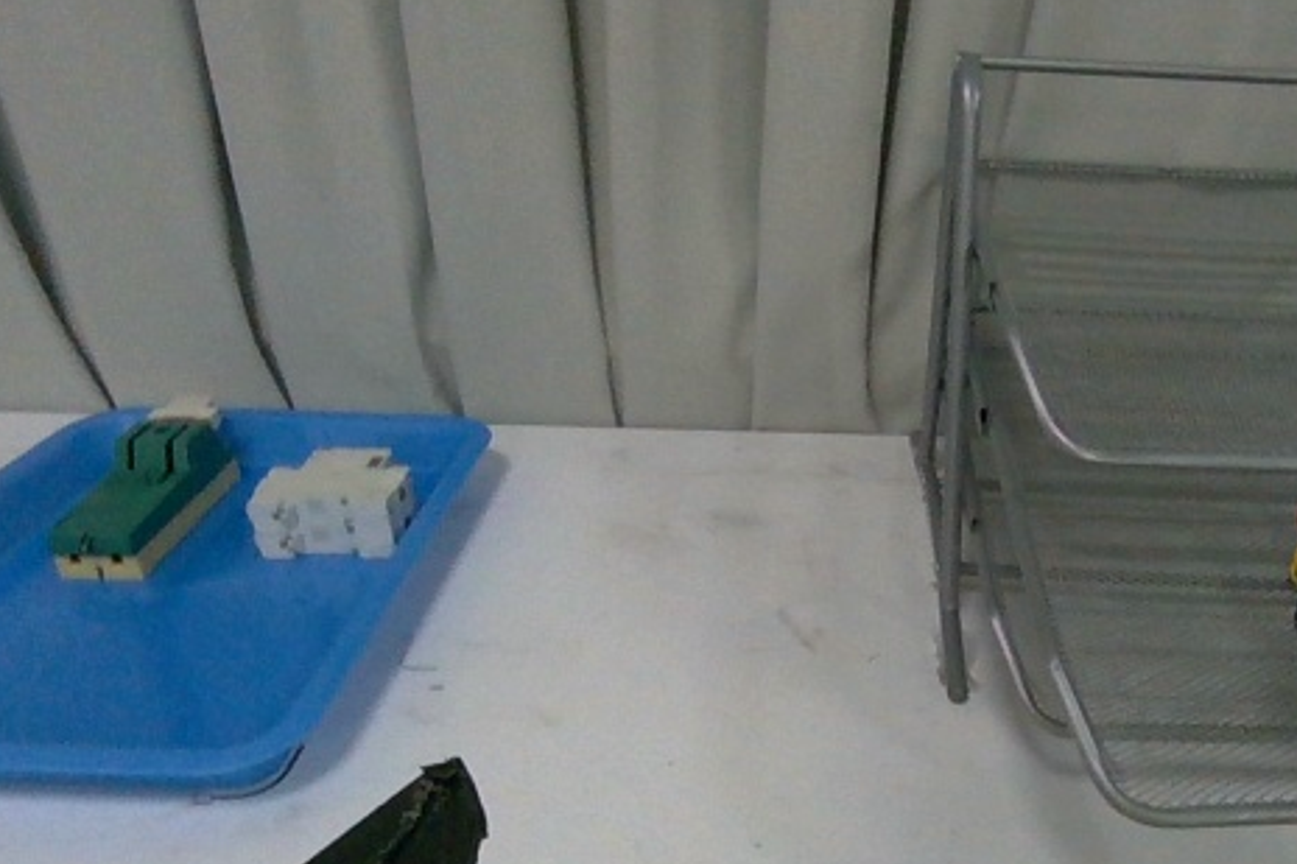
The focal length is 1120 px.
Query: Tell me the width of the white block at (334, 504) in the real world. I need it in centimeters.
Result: ~8.5 cm
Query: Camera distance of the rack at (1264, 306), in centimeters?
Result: ~68.0 cm
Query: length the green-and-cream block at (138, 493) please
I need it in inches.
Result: ~4.9 in
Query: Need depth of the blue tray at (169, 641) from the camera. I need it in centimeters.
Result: ~54.0 cm
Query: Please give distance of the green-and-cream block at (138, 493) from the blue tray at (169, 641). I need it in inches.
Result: ~4.5 in
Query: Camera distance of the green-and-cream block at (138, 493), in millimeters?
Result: ~606 mm
